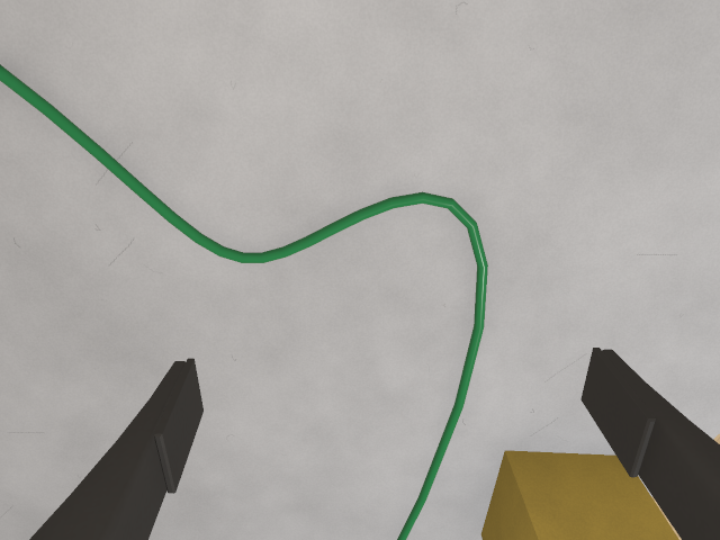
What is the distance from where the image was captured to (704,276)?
19.6cm

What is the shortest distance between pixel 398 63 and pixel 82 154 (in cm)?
10.7

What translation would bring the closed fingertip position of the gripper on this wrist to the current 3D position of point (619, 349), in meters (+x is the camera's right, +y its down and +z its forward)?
(0.099, 0.010, 0.103)

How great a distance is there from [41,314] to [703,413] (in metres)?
0.28

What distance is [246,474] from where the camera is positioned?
0.23 m

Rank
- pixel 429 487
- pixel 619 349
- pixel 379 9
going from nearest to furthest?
pixel 379 9, pixel 619 349, pixel 429 487

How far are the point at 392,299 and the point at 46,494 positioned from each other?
186 mm

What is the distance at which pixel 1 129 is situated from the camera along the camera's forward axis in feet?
0.54

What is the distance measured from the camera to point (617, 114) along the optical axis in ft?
0.55

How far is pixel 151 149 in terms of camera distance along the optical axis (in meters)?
0.17

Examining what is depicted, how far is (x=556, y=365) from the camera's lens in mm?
212

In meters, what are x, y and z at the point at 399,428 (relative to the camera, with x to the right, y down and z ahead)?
(0.018, 0.069, 0.224)

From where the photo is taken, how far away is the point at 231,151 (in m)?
0.17

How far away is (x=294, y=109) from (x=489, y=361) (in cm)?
12.5

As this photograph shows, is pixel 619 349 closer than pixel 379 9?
No

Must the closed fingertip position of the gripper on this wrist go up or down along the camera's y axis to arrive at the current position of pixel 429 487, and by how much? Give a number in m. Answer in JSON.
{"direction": "down", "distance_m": 0.077}

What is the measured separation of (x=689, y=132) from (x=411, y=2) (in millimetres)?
102

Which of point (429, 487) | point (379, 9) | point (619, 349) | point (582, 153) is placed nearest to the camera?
point (379, 9)

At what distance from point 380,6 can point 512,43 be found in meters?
0.04

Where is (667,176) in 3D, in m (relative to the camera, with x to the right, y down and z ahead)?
(0.107, -0.033, 0.178)

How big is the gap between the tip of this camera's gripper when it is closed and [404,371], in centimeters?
10.7

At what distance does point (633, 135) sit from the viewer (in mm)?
171

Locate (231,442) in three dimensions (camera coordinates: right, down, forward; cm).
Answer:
(-5.7, 7.6, 22.5)

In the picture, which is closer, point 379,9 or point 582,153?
point 379,9

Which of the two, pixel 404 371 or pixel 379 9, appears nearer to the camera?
pixel 379 9

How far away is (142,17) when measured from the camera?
0.497ft
